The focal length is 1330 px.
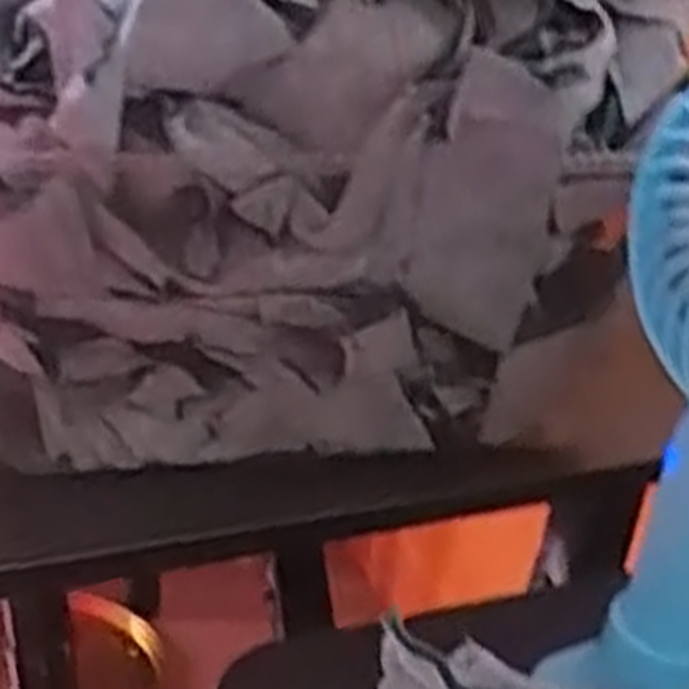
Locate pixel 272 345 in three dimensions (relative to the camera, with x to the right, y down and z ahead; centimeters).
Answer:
(-2.8, 0.1, 51.8)

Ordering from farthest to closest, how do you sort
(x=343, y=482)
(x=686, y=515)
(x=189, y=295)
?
(x=343, y=482) → (x=189, y=295) → (x=686, y=515)

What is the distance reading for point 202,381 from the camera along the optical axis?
522mm

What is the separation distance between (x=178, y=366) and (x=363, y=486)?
0.093 m

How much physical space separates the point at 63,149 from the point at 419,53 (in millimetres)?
123

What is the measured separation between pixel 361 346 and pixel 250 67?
12.3 cm

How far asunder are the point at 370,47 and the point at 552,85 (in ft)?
0.205

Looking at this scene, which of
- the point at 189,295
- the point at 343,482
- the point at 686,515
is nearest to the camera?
the point at 686,515

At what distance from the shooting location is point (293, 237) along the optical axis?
19.14 inches

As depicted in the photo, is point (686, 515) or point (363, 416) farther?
point (363, 416)

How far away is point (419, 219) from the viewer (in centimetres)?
48.9

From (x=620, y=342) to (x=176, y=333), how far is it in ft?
0.613

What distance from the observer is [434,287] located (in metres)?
0.517

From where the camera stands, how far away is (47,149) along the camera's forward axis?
1.462 ft

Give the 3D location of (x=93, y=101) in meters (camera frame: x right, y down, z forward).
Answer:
(-0.078, -0.075, 0.421)

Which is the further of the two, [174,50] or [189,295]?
[189,295]

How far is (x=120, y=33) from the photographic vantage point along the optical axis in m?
0.435

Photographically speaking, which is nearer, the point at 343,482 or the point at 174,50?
the point at 174,50

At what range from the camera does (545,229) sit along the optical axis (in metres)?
0.509

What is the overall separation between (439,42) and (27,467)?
0.234 metres

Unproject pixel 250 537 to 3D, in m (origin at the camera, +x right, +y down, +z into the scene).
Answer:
(-0.037, 0.076, 0.520)

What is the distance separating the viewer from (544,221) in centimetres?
50.5

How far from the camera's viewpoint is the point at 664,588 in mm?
431
